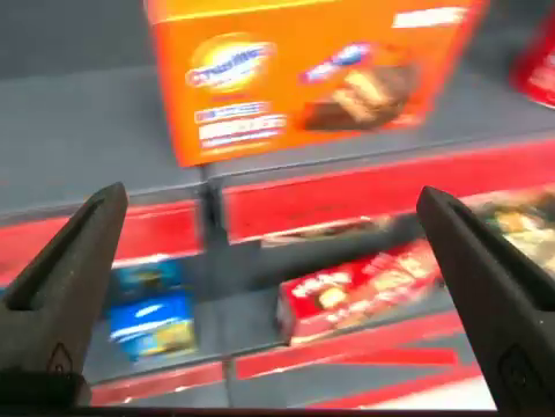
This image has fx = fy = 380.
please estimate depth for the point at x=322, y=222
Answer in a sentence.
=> The point at x=322, y=222 appears at a camera distance of 0.262m.
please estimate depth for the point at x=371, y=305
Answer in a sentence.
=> The point at x=371, y=305 appears at a camera distance of 0.548m.
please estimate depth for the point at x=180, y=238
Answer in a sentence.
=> The point at x=180, y=238 appears at a camera distance of 0.238m.
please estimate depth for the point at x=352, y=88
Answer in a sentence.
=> The point at x=352, y=88 appears at a camera distance of 0.228m.
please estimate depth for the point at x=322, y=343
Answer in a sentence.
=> The point at x=322, y=343 appears at a camera distance of 0.595m.
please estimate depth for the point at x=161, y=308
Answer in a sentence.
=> The point at x=161, y=308 appears at a camera distance of 0.472m.
